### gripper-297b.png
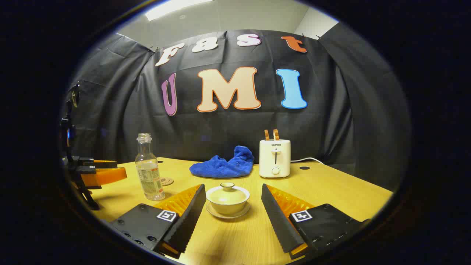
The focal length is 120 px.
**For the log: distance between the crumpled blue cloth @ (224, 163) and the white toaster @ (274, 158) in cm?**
22.7 cm

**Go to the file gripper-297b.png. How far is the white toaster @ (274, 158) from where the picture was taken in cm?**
43.9 cm

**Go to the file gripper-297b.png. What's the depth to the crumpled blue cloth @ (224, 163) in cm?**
52.6 cm

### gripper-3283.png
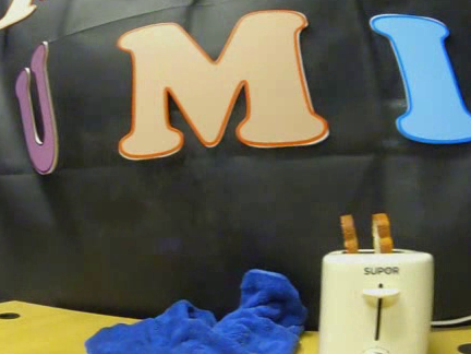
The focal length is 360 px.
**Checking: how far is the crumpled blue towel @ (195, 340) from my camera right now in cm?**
40.3 cm

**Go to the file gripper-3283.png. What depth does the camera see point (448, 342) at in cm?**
43.3 cm

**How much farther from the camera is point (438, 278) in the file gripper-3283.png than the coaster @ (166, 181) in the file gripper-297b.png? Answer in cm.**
15.3 cm

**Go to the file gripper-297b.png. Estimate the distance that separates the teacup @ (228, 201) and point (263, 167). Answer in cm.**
30.2 cm

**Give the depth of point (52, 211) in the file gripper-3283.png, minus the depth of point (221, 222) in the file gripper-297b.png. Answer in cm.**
50.1 cm

